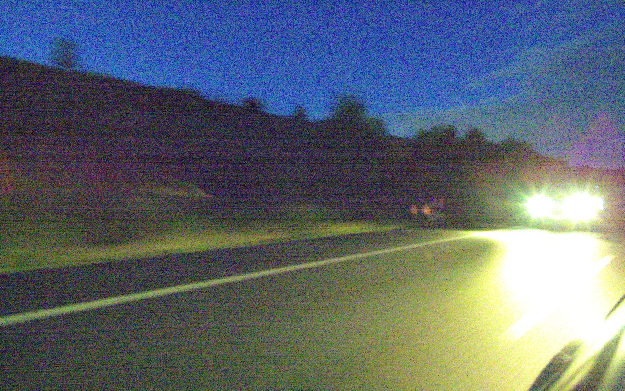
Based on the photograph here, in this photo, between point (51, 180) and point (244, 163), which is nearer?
point (51, 180)

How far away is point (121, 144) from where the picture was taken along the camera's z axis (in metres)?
16.1

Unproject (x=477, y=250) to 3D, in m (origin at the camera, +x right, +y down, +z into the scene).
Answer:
(4.37, 1.46, 8.37)

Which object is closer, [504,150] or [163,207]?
[163,207]

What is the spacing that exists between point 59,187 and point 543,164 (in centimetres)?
6129

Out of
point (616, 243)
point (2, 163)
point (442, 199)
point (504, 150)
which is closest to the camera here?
point (616, 243)

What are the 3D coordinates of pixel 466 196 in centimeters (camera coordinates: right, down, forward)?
(1411, 37, 2876)

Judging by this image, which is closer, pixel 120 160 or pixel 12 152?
pixel 12 152

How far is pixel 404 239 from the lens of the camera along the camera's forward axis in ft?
33.6

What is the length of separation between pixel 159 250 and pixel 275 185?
9.59m

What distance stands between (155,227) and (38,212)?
11.2 ft

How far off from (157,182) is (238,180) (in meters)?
4.06

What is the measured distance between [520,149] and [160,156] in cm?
5214

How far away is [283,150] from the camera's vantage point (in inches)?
910

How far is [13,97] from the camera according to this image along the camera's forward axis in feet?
54.9

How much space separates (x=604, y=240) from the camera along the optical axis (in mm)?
10375

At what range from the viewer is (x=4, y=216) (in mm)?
9488

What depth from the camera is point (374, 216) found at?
17.7 metres

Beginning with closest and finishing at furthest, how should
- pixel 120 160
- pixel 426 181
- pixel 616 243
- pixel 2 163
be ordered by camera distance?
pixel 616 243 < pixel 2 163 < pixel 120 160 < pixel 426 181

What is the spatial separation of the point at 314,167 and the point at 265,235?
12.8 metres

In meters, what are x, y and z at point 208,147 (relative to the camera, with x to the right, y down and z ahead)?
(-5.94, -2.53, 19.20)

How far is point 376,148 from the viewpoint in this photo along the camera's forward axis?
28651mm

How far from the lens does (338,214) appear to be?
1653cm
